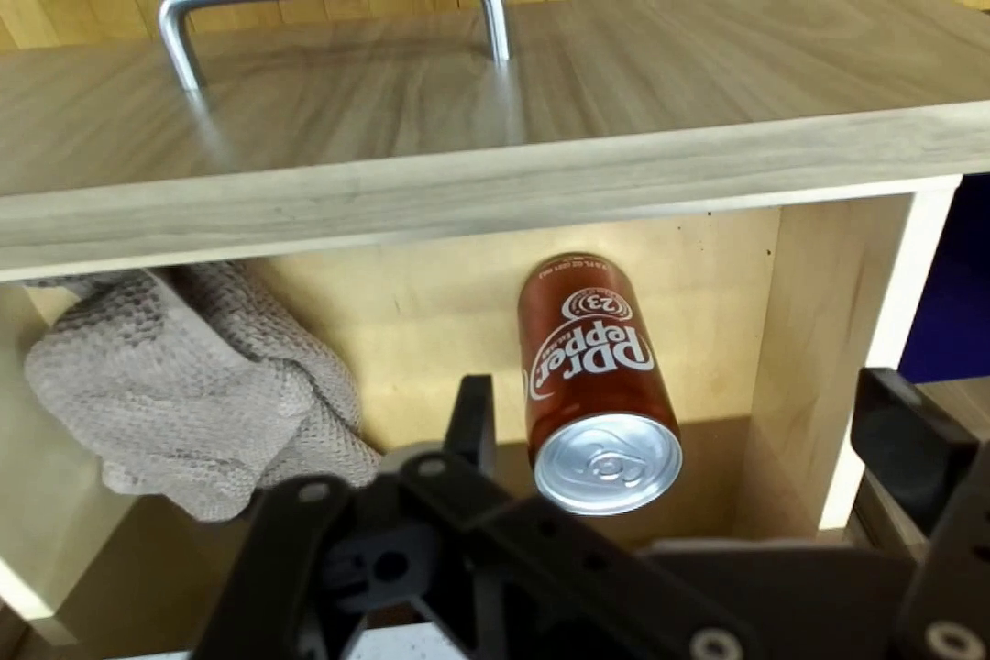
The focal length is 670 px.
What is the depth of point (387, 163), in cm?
16.8
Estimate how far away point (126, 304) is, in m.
0.25
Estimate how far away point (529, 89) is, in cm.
19.9
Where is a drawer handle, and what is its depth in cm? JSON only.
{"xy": [173, 30], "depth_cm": 19.5}
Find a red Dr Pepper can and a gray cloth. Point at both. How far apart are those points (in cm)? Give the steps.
Red Dr Pepper can: pixel (601, 423), depth ≈ 23.5 cm
Gray cloth: pixel (181, 374), depth ≈ 25.8 cm
Offset in the image plane ≈ 16.0 cm
Depth offset = 25.8 - 23.5 = 2.3 cm
Distance = sqrt(offset in the image plane^2 + depth offset^2) = sqrt(16.0^2 + 2.3^2) = 16.2 cm
